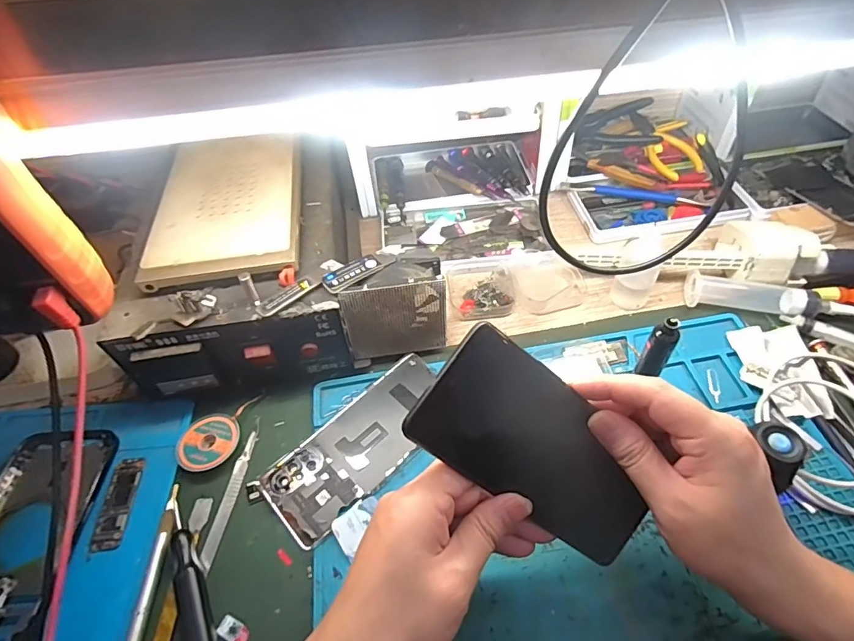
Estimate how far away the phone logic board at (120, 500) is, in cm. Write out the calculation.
Endpoints: (131, 458), (102, 552)
True span ≈ 6.9 cm
Apparent span = √((131 − 102)² + (552 − 458)²) = 98 px
Focal length ≈ 480 px
Depth = focal length × true span ÷ apparent span = 480 × 6.9 ÷ 98 = 33.8 cm
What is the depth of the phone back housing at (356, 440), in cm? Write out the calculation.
Endpoints: (279, 517), (435, 374)
True span ≈ 16.1 cm
Apparent span = √((435 − 279)² + (517 − 374)²) = 212 px
Depth = focal length × true span ÷ apparent span = 480 × 16.1 ÷ 212 = 36.5 cm
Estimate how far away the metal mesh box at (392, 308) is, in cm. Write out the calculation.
Endpoints: (337, 299), (446, 299)
True span ≈ 8.9 cm
Apparent span = 446 − 337 = 109 px
Depth = focal length × true span ÷ apparent span = 480 × 8.9 ÷ 109 = 39.2 cm
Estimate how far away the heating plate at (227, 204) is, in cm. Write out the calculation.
Endpoints: (140, 257), (299, 257)
True span ≈ 13.3 cm
Apparent span = 299 − 140 = 159 px
Depth = focal length × true span ÷ apparent span = 480 × 13.3 ÷ 159 = 40.2 cm
